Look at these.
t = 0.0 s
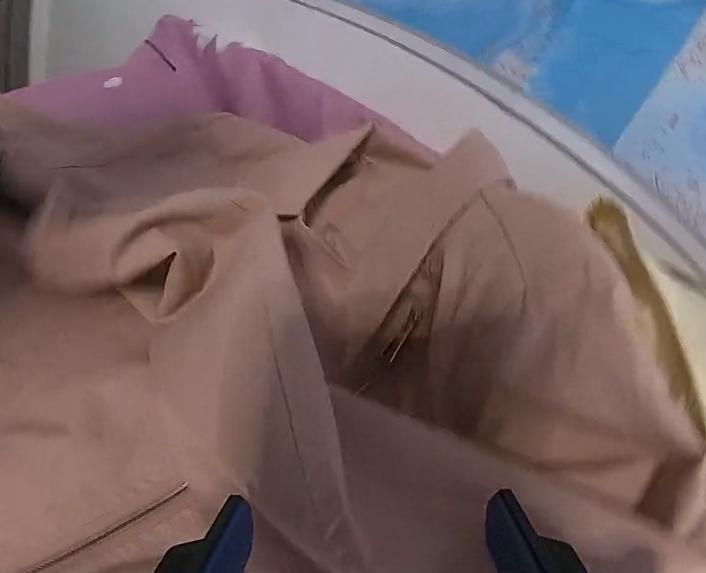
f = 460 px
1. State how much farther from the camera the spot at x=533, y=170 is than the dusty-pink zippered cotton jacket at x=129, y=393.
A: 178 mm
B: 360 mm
A
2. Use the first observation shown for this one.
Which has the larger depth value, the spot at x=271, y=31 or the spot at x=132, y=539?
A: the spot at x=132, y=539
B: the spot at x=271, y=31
B
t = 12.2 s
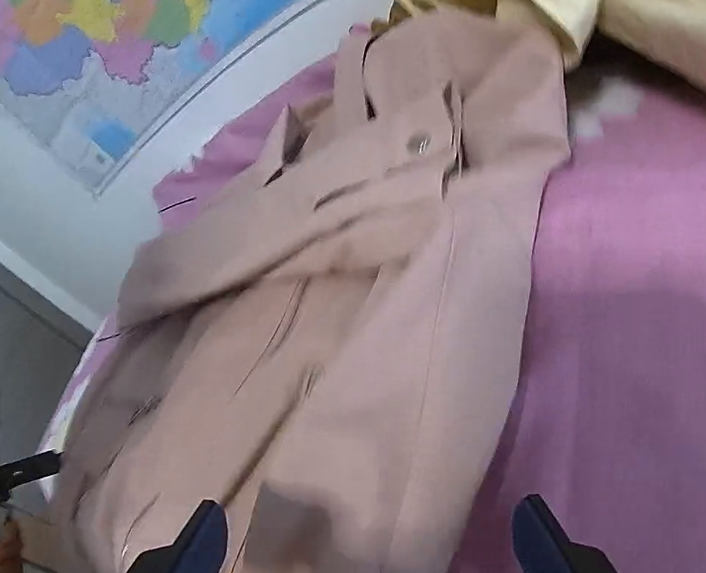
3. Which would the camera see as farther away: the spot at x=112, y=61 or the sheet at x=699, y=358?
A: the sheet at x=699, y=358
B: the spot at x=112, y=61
B
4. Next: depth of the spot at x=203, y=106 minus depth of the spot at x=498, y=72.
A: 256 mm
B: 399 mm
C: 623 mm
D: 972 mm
B
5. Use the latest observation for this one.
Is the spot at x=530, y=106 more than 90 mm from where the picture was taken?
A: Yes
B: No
A
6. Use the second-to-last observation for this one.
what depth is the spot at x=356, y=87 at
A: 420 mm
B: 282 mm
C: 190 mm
A
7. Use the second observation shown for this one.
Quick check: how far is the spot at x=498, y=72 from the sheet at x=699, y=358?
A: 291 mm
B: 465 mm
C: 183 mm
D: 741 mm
C
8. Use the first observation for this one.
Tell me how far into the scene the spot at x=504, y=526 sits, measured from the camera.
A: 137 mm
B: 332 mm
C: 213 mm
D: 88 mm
D
